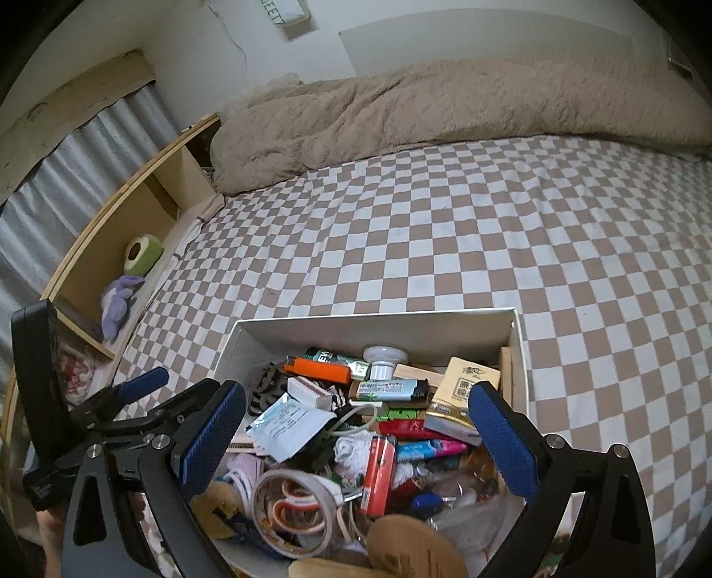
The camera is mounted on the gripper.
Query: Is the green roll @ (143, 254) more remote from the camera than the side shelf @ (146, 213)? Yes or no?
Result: no
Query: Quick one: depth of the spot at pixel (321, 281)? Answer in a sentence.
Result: The camera depth at the spot at pixel (321, 281) is 18.5 in.
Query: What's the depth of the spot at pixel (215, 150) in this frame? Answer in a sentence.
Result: The camera depth at the spot at pixel (215, 150) is 30.7 in.
